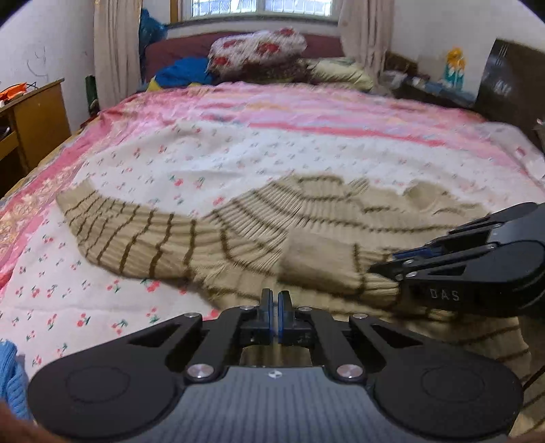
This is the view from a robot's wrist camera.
Behind the point at (266, 182), at a greater camera distance, sits the pink striped cover at (307, 108), by 0.294 m.
The range from the camera to the white cherry-print sheet at (204, 163) is 0.340 m.
Looking at the point at (96, 230) and the point at (205, 156), the one further back is the point at (205, 156).
Judging by eye, the point at (100, 63) is 1.223 m from the camera.
Between the point at (392, 103) and the point at (299, 274), the object deeper in the scene is the point at (392, 103).
